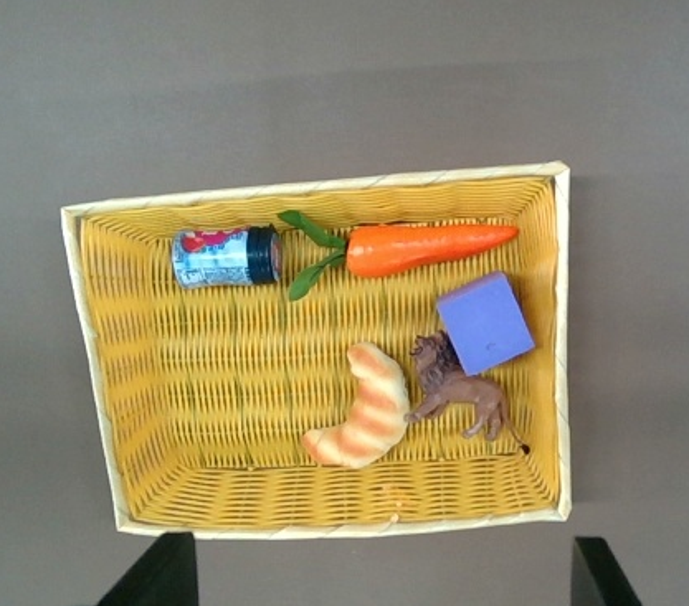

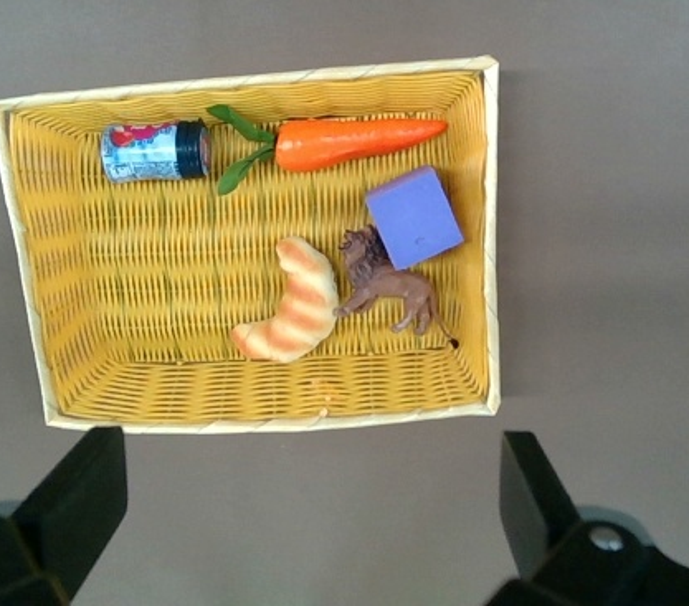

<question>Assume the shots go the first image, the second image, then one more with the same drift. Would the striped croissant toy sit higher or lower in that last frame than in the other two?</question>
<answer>higher</answer>
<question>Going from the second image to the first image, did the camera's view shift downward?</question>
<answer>no</answer>
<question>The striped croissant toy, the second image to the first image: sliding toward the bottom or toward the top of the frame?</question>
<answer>toward the bottom</answer>
